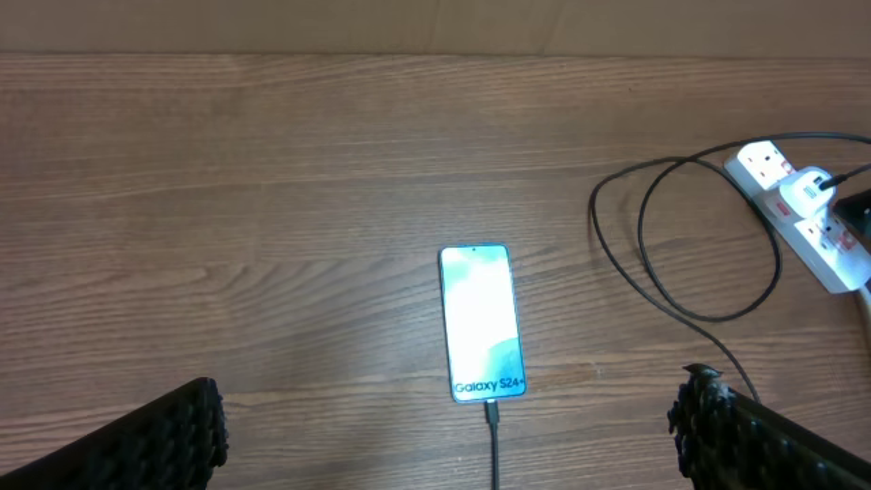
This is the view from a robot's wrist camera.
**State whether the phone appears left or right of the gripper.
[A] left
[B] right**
B

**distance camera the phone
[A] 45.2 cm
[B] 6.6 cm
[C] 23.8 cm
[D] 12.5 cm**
A

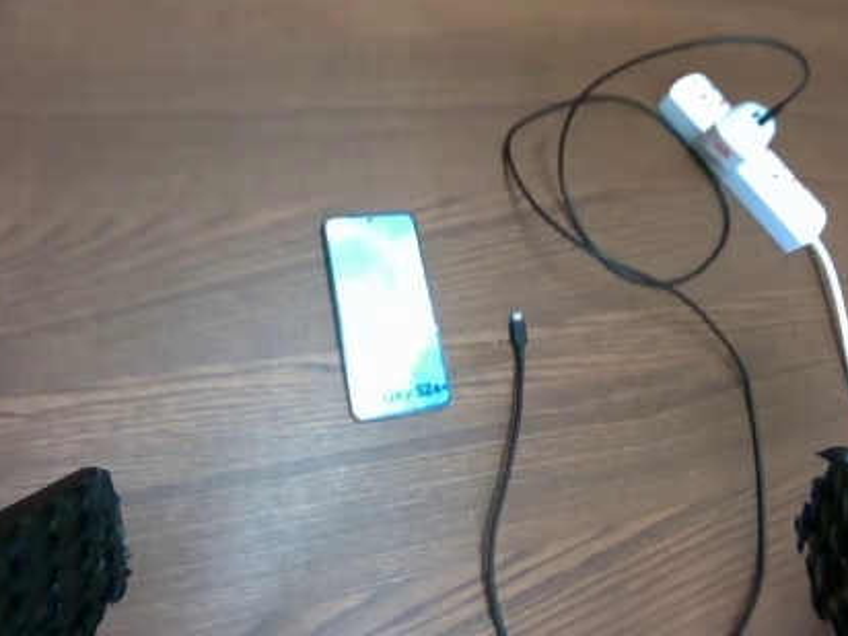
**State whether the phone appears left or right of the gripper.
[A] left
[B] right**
A

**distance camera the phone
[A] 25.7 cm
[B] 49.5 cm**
B

